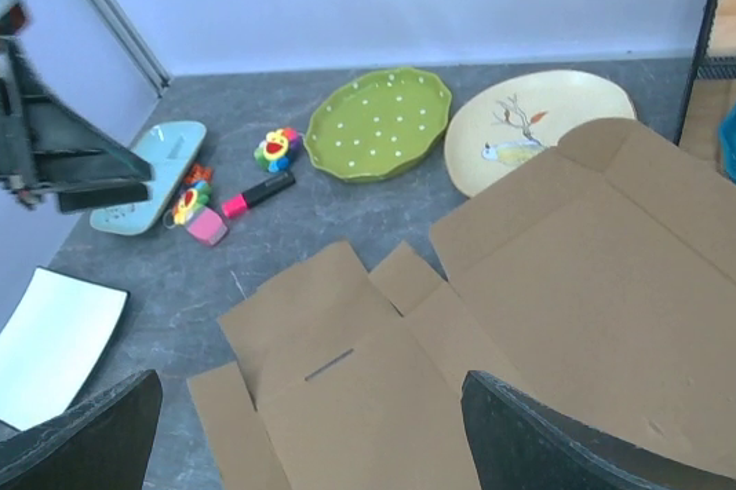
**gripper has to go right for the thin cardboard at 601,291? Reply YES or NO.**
YES

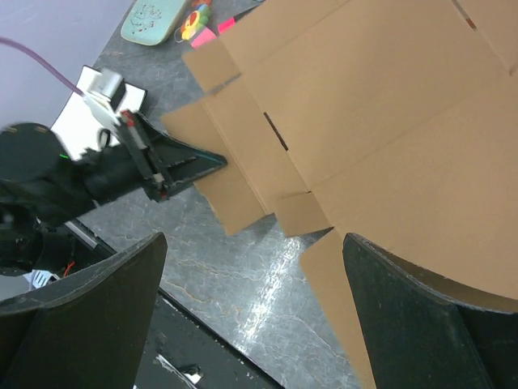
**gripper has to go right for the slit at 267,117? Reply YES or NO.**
YES

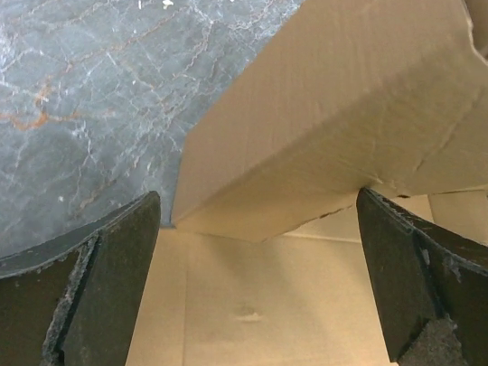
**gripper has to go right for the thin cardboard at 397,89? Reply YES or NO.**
YES

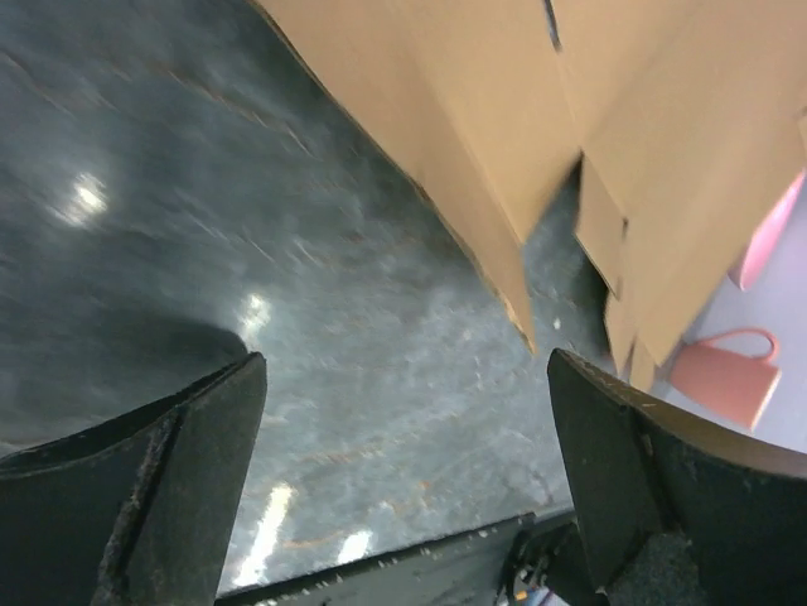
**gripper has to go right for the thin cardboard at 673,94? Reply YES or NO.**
YES

